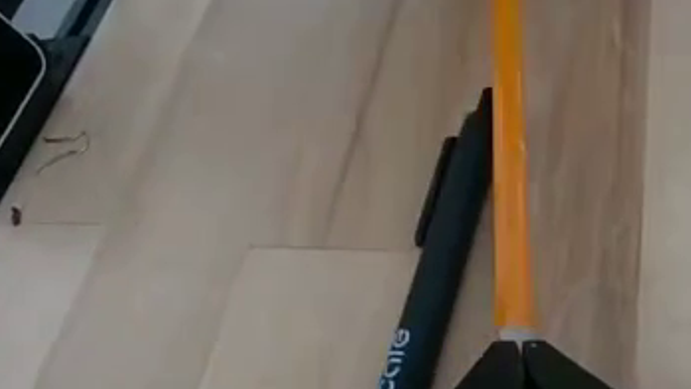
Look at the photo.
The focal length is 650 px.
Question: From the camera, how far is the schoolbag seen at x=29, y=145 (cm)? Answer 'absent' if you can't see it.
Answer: absent

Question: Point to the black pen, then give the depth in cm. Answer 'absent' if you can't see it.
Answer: x=425, y=344, 12.6 cm

